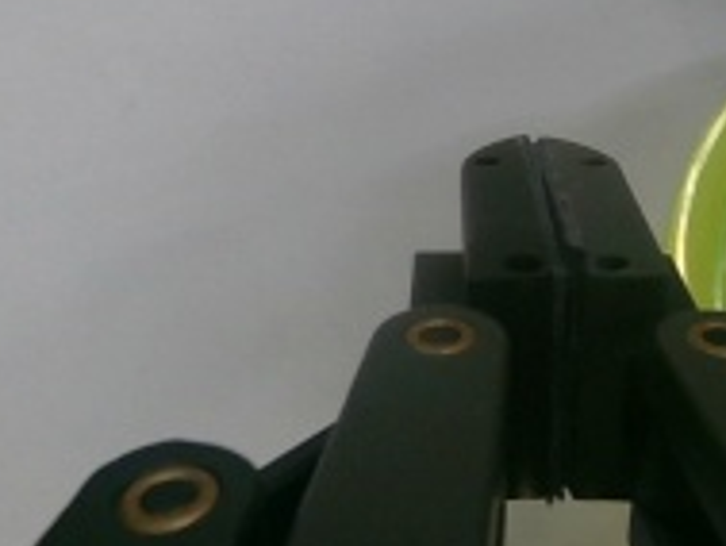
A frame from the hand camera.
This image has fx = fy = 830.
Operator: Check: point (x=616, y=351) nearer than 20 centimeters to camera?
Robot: Yes.
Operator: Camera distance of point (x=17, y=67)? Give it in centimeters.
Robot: Approximately 19.4 centimeters.
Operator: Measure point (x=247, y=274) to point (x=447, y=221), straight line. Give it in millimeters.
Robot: Approximately 41 millimeters.
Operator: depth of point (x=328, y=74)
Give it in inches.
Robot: Approximately 7.4 inches.
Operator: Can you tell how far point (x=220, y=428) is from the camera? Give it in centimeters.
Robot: Approximately 15.2 centimeters.
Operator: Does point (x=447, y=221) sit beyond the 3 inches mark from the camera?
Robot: Yes.
